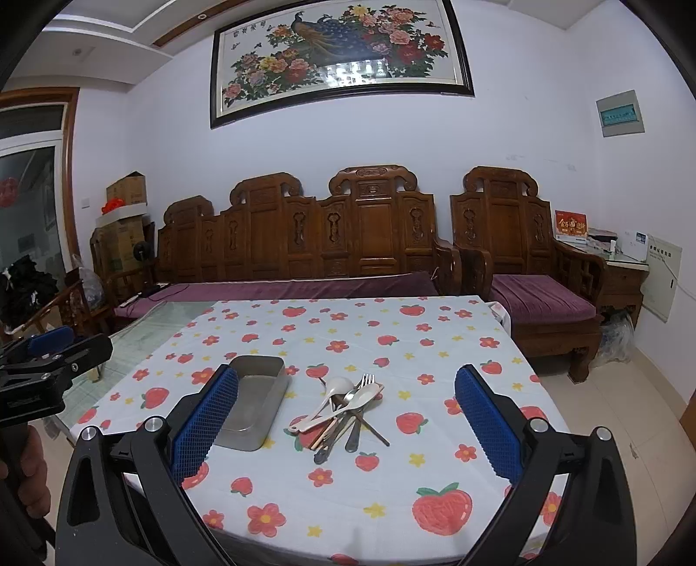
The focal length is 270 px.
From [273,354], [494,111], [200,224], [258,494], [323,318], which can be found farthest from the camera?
[200,224]

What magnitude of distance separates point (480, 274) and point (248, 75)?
6.398 feet

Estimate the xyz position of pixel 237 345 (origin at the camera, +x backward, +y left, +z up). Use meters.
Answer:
(-0.692, 0.303, -0.142)

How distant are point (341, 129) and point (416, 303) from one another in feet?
3.95

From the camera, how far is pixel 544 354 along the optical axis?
92.0 centimetres

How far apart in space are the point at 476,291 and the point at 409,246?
55.6 centimetres

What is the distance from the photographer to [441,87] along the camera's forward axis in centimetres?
120.5

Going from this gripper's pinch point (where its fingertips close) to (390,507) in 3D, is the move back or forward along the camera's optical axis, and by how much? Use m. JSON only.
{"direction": "forward", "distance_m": 0.133}

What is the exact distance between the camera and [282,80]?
132.8cm

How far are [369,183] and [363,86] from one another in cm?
65.5

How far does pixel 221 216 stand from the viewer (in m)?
1.68

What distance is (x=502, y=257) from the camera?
1399 mm

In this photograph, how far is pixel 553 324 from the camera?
34.12 inches

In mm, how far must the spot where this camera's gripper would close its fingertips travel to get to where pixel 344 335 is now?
581

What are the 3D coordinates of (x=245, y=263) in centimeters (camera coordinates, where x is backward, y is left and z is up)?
(-168.2, 66.8, 19.8)

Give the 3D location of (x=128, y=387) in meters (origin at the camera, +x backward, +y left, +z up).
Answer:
(-0.487, 0.563, -0.241)

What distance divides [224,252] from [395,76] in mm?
1623

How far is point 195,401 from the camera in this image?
8.0 centimetres

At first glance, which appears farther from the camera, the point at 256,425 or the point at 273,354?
the point at 273,354

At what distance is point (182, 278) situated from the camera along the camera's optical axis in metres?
1.79

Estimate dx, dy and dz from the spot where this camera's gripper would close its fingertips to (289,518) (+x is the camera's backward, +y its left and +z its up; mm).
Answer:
(-121, 75, -255)

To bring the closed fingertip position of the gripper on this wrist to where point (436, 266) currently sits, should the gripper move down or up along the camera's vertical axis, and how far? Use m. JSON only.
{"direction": "up", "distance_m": 0.183}

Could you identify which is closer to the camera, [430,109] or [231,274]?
[430,109]

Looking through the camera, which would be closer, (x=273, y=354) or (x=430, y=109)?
(x=273, y=354)

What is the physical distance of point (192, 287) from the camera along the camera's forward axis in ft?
5.45

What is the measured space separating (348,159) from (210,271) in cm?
120.6

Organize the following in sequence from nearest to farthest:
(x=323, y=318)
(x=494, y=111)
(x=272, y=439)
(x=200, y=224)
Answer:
(x=272, y=439) → (x=323, y=318) → (x=494, y=111) → (x=200, y=224)
